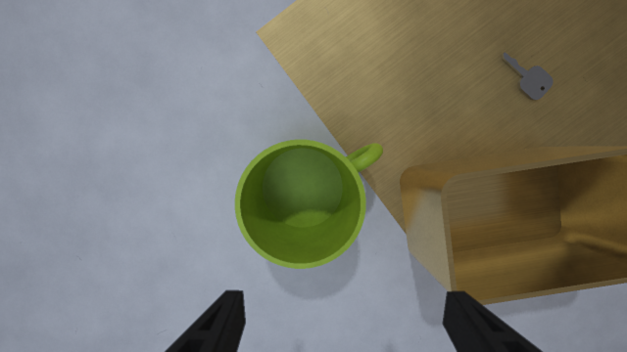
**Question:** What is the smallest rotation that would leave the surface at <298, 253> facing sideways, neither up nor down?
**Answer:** around 1°

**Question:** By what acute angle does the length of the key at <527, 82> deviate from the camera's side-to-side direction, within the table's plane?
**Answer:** around 40°

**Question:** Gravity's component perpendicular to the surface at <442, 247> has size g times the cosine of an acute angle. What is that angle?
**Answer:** around 88°

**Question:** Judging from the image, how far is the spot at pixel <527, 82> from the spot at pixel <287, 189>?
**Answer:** around 24.8 centimeters

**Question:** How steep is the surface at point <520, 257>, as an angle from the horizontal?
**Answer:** around 90°

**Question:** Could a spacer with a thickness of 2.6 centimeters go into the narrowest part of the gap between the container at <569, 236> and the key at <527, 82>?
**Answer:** yes

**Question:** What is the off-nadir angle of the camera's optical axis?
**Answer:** around 5°

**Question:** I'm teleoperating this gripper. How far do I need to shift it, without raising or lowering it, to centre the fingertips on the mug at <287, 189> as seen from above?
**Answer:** around 2.9 centimeters

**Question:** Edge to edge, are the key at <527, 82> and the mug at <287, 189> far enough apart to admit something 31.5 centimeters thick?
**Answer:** no

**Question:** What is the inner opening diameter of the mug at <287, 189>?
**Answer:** around 8.1 centimeters

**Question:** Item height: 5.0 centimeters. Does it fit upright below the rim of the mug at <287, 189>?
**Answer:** yes

